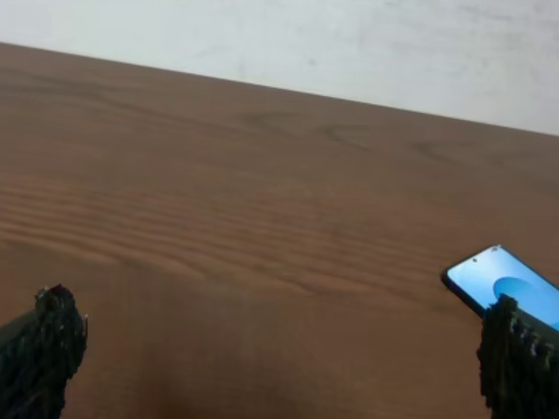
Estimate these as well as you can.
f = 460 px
From the jaws, how far left or right is the phone at [490, 275] (mm)? Digits only. Use signs: + is right.
+163

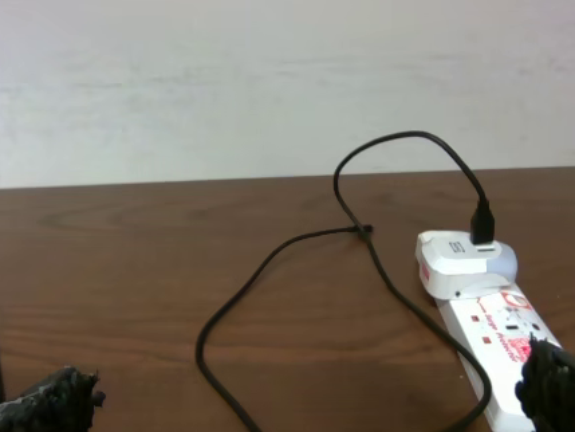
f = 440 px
From the jaws, how far left or right is the white adapter at [468, 273] (mm)? Digits only. Positive means right.
+132

